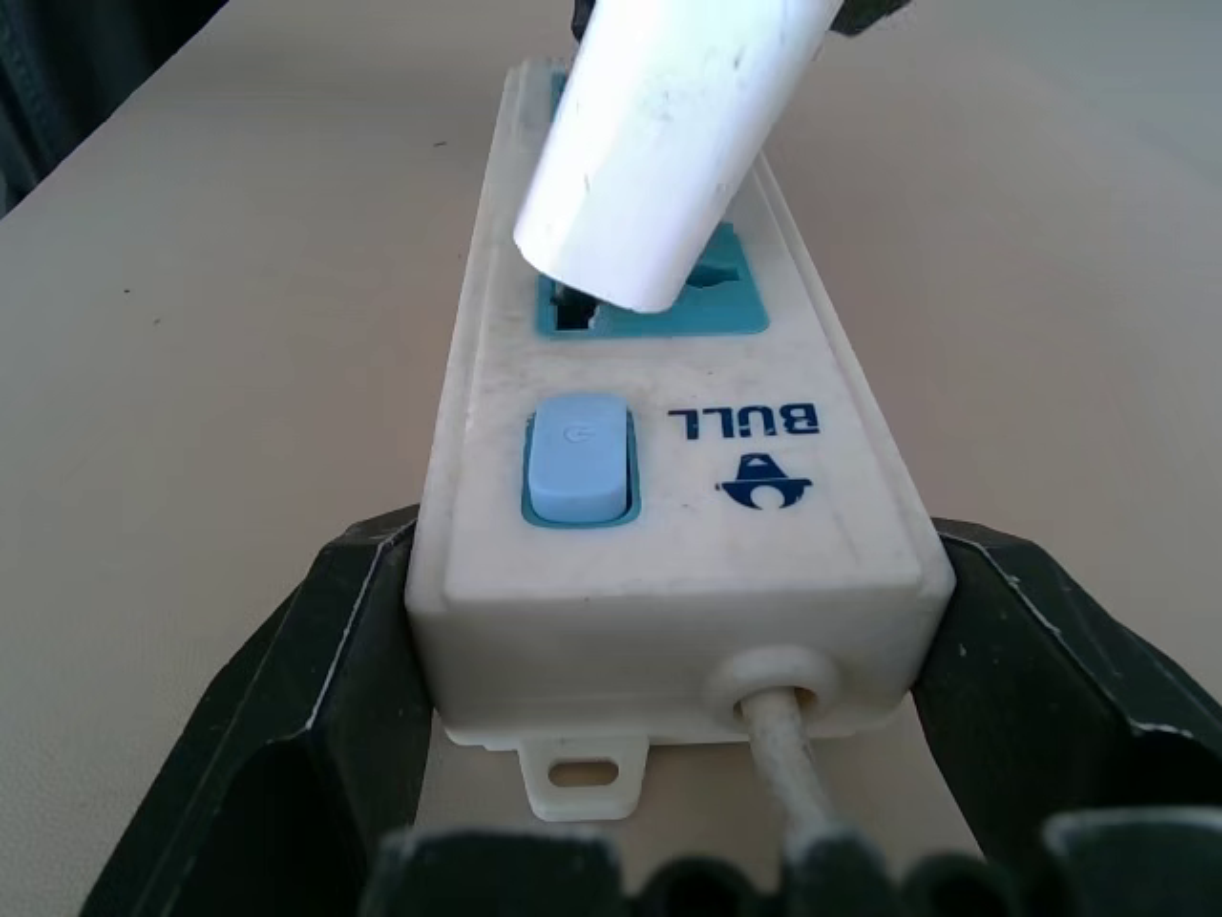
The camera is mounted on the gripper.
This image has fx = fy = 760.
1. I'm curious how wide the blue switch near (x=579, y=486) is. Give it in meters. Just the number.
0.011
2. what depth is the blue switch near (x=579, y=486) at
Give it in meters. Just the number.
0.078
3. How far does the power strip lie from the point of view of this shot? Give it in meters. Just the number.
0.076
